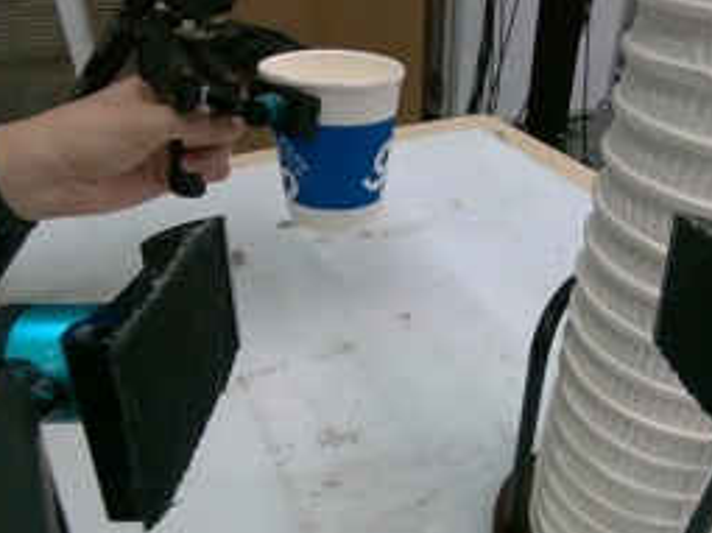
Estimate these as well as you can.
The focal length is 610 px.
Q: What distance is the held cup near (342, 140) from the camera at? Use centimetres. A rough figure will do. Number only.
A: 33
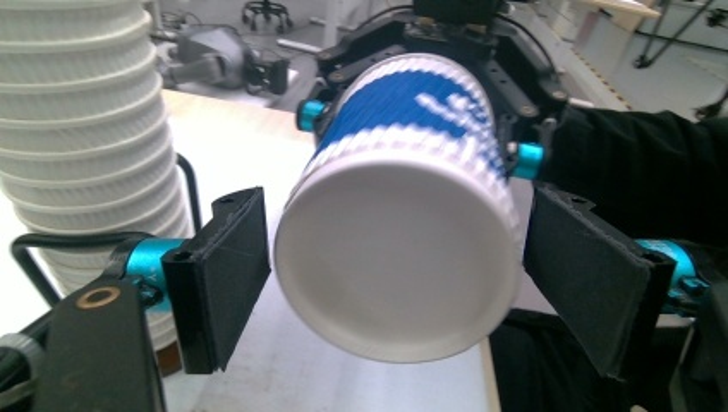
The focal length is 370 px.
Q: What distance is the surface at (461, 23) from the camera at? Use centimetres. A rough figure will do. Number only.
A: 19
